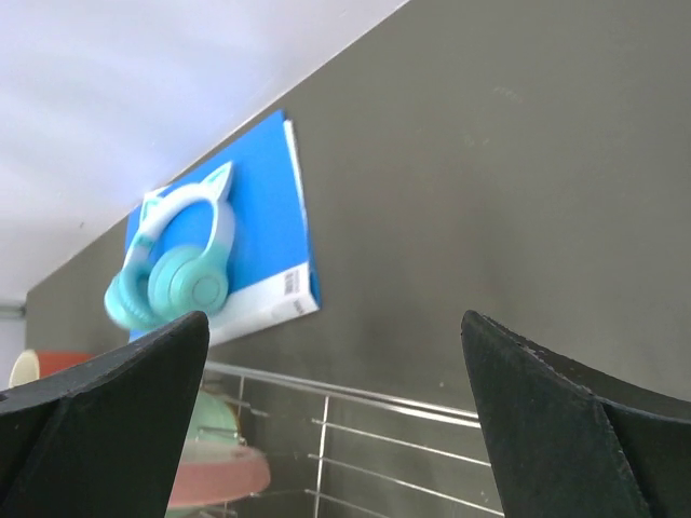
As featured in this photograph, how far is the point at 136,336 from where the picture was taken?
572 millimetres

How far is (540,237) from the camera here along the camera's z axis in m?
0.33

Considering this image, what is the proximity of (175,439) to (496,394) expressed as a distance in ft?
0.30

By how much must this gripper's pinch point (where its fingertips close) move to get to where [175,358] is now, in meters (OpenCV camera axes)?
(-0.044, 0.007, -0.030)

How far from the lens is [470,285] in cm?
35.1

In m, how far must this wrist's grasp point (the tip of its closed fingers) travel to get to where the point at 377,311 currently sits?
0.25

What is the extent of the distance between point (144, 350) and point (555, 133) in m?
0.34

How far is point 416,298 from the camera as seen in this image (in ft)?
1.23

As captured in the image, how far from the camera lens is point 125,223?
2.152ft

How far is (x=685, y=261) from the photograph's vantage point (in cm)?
27.7

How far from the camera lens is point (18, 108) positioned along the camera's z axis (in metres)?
0.45

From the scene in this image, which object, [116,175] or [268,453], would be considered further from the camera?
[116,175]

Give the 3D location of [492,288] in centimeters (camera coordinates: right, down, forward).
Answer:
(11.9, 2.1, 34.1)

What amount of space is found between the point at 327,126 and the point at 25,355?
489 mm

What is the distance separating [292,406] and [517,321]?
0.764ft

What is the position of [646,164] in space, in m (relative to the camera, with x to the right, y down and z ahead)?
(0.215, -0.070, 0.299)

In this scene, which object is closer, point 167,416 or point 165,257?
point 167,416

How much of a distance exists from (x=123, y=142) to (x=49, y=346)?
42.3 centimetres

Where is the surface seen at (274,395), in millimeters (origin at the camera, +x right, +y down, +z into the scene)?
(-73, 138, 438)

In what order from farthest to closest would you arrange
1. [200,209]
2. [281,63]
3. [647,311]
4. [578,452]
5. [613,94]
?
[200,209]
[281,63]
[613,94]
[647,311]
[578,452]

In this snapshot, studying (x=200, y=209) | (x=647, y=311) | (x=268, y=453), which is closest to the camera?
(x=647, y=311)

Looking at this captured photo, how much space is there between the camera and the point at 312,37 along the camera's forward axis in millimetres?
454

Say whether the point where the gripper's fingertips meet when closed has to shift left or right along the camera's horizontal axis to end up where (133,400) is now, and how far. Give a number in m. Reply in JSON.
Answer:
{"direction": "left", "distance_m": 0.044}

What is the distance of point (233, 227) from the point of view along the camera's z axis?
0.49m

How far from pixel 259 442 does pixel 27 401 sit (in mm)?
401

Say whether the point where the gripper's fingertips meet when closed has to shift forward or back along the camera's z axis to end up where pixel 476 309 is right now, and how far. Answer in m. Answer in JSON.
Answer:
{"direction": "forward", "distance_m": 0.196}

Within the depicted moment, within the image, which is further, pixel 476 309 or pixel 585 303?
pixel 476 309
